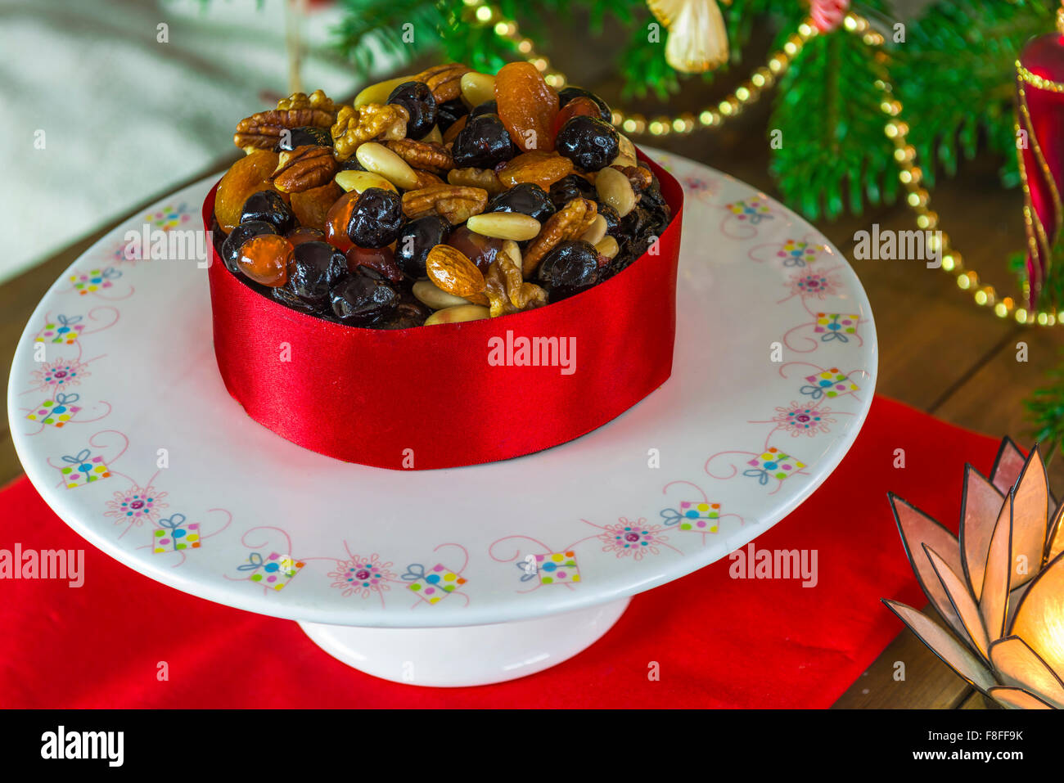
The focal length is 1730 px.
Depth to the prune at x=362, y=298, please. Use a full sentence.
The camera sees the prune at x=362, y=298 at a depth of 22 inches.
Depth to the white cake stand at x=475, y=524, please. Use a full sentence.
The camera sees the white cake stand at x=475, y=524 at a depth of 23 inches.
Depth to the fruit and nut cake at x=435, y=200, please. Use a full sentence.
The camera sees the fruit and nut cake at x=435, y=200 at a depth of 23 inches.
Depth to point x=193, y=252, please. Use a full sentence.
The camera sees point x=193, y=252 at a depth of 28 inches.
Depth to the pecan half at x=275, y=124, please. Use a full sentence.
The camera sees the pecan half at x=275, y=124 at a depth of 25 inches.
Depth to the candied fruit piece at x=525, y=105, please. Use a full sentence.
The camera sees the candied fruit piece at x=525, y=105 at a depth of 24 inches.
